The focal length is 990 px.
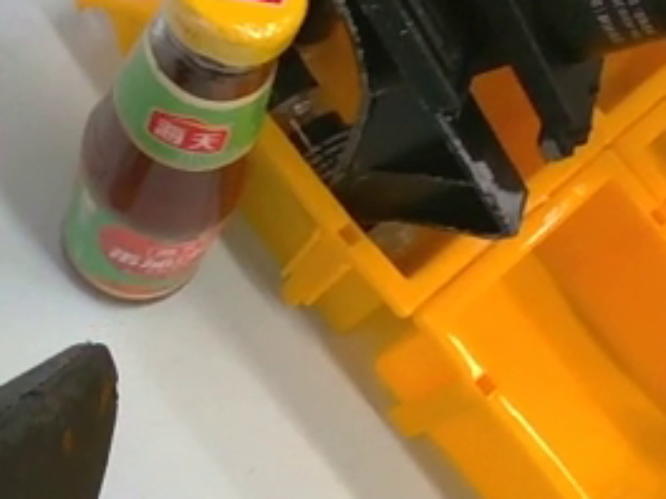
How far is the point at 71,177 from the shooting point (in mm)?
400

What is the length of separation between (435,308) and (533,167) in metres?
0.072

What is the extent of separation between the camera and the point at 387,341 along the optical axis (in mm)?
385

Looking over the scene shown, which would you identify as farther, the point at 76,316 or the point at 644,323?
the point at 644,323

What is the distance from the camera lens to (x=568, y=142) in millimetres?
305

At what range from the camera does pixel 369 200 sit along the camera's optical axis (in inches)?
13.59

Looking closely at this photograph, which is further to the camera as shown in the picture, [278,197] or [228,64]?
[278,197]

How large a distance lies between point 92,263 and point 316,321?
98 mm

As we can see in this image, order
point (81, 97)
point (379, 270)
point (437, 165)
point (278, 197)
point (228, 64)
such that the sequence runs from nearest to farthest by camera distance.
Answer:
point (228, 64)
point (437, 165)
point (379, 270)
point (278, 197)
point (81, 97)

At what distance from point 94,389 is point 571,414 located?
0.327m

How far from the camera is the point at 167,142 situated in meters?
0.274

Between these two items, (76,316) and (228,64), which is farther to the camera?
(76,316)

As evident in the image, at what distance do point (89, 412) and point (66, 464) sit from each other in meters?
0.011

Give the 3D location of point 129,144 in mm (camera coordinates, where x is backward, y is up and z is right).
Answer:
(-284, 30, -57)

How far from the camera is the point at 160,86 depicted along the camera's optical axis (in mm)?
257

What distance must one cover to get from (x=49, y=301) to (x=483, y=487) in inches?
7.25

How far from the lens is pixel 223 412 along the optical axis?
38.8cm

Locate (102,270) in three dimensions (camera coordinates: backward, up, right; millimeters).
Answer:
(-359, -8, -82)

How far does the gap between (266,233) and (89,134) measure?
0.349 feet

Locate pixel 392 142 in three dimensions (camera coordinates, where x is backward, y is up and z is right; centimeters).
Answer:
(-31.5, 3.4, 1.9)

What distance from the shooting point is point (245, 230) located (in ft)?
1.358

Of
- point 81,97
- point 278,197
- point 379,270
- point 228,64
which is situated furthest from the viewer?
point 81,97

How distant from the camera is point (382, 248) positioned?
14.09 inches
